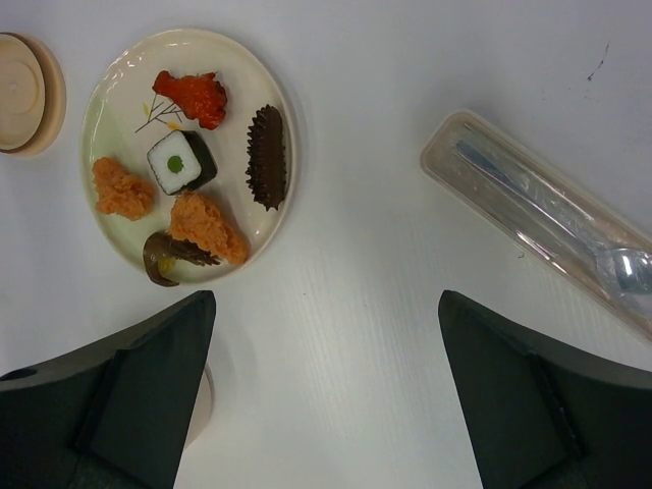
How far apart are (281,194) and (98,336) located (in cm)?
25.1

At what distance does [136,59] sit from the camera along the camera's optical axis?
33.7cm

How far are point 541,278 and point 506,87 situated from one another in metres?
0.133

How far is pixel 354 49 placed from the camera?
292 millimetres

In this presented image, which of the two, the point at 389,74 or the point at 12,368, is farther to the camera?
the point at 12,368

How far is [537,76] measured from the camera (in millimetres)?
261

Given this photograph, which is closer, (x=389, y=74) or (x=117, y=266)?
(x=389, y=74)

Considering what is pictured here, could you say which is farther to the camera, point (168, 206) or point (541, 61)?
point (168, 206)

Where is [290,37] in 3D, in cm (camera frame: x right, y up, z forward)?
(-3.0, 16.3, 30.4)

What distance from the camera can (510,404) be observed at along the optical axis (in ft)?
0.298

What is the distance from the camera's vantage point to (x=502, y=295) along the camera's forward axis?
28.3 cm

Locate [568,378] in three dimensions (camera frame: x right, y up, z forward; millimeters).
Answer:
(42, -23, 69)

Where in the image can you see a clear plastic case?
[540,219]

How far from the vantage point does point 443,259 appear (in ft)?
0.956

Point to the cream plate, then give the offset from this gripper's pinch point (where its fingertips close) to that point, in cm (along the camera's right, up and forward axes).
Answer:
[97,122], offset (-20.8, 13.3, 20.6)

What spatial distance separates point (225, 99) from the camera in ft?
0.999

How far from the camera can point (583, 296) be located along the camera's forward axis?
0.881ft

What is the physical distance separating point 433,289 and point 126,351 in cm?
24.1

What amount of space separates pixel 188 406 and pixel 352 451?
0.812ft
